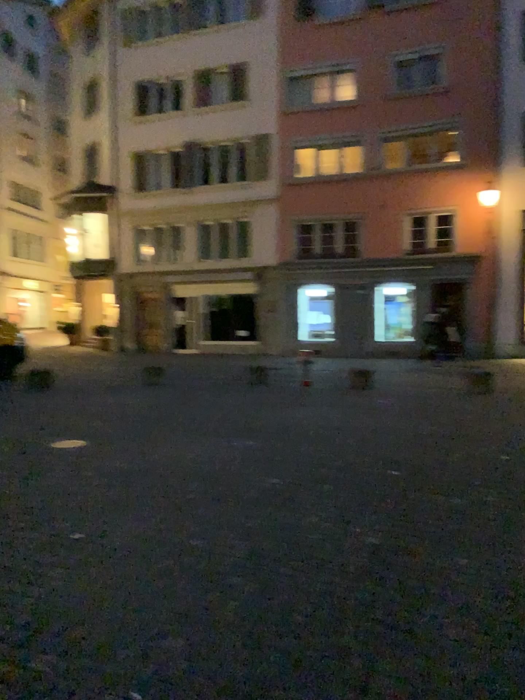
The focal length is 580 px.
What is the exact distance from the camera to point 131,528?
3529mm

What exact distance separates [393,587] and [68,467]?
3069 mm

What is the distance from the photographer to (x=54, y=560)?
3092 mm

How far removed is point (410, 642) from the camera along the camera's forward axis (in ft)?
7.50

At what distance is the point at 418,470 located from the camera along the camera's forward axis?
4.57m

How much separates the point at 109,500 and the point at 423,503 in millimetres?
2147

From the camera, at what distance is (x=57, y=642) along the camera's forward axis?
233cm

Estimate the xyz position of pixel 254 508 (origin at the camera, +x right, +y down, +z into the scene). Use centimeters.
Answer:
(-5, 110, 384)

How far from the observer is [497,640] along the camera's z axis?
2.27m

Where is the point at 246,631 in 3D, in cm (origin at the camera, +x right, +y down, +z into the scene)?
(-6, 119, 239)

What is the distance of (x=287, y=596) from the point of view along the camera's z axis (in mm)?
2682

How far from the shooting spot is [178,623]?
2.46 m

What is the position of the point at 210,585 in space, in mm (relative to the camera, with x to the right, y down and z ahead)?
(-245, 1169, 2789)

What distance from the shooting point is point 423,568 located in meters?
2.92
